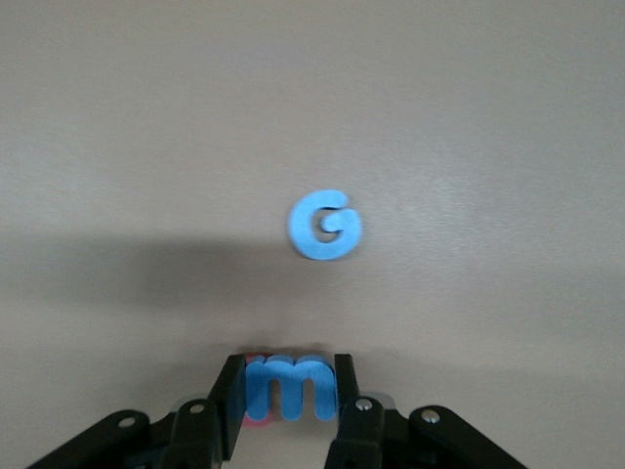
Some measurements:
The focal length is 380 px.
[request] Camera distance of the point at (490, 325)? Don't use digits.
[reply] eighteen centimetres
[request] What's the distance from my viewpoint to the point at (570, 161)? Don't use digits.
[reply] eighteen centimetres
[request] depth of the point at (168, 211)
Don't use digits.
[reply] eighteen centimetres
[request] the depth at the point at (92, 109)? Don't use digits.
[reply] eighteen centimetres
